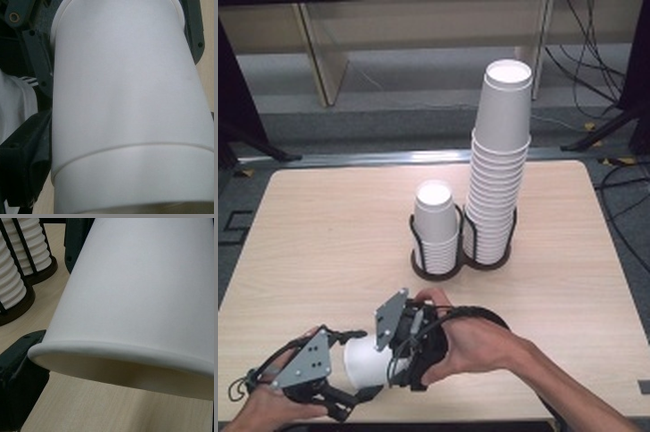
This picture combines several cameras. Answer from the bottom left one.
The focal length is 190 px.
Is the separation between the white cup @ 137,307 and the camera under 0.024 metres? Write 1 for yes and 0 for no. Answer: 0
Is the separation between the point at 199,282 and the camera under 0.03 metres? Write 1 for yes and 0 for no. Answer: 0
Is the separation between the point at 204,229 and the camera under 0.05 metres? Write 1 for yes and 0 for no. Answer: 0
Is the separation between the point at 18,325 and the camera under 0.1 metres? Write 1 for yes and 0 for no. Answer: 0
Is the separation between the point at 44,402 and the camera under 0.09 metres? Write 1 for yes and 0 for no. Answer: 0
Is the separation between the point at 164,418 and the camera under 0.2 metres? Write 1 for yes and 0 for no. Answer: 1
